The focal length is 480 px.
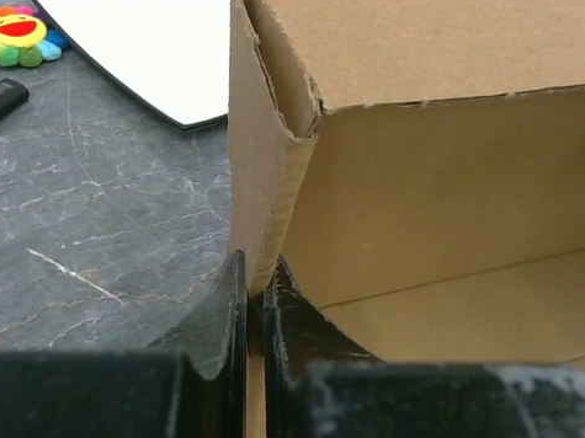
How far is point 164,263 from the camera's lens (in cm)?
26.5

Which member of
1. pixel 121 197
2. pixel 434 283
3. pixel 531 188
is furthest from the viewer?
pixel 121 197

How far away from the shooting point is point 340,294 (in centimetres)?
23.3

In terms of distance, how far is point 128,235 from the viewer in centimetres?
27.3

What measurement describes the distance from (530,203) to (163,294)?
7.31 inches

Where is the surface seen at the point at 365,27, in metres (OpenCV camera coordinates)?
(0.015, -0.041, 0.103)

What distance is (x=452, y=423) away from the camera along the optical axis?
3.2 cm

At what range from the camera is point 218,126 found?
339mm

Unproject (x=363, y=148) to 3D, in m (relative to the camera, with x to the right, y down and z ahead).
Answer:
(0.025, -0.025, 0.169)

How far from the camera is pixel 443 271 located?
0.820ft

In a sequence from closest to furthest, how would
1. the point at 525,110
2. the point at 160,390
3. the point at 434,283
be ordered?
the point at 160,390 → the point at 525,110 → the point at 434,283

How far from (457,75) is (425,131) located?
77mm

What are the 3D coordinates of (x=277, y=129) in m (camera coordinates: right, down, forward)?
(-0.003, -0.017, 0.093)

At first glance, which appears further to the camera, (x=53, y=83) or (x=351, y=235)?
(x=53, y=83)

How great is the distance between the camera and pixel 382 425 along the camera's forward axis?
0.032 meters

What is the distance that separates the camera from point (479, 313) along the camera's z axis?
0.849ft

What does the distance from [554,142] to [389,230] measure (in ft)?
0.245

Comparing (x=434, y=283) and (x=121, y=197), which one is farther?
(x=121, y=197)

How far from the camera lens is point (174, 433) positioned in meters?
0.033

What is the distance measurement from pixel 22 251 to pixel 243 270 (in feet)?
0.610

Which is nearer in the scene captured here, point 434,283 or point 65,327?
point 65,327

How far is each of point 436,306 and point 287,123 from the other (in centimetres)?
18.8

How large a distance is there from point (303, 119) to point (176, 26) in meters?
0.340
